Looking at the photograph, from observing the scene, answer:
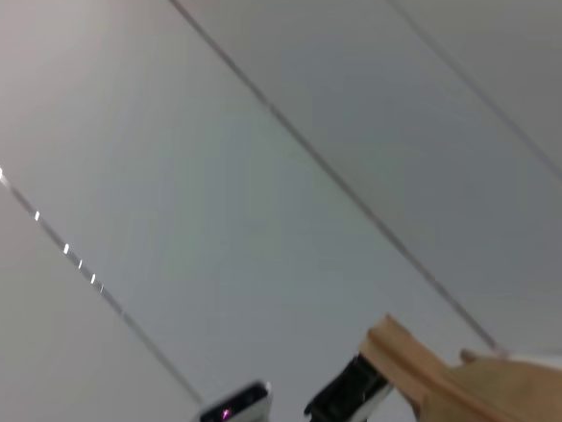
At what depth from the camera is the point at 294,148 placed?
0.974m

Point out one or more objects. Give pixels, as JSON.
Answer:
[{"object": "bag", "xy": [435, 377]}]

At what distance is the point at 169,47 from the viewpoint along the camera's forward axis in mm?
984

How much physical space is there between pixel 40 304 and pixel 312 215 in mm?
431

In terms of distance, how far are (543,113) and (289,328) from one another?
0.503m

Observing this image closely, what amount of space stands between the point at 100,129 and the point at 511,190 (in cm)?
62.4

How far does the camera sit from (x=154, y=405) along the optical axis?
85.3 centimetres

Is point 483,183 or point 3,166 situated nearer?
point 483,183

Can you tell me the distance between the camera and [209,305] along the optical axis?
2.939ft

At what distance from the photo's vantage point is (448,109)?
0.654 meters

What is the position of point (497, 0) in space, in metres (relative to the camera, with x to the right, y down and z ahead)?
(0.192, -0.187, 0.518)

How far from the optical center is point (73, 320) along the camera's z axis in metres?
0.863

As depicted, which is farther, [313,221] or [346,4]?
[313,221]

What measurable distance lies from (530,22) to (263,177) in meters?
0.523

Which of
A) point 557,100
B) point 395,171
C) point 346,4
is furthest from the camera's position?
point 395,171

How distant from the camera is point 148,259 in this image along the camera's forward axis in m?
0.899

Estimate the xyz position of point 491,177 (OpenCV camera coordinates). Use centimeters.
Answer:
(24.3, -3.9, 67.3)

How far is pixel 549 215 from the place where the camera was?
64.0 centimetres
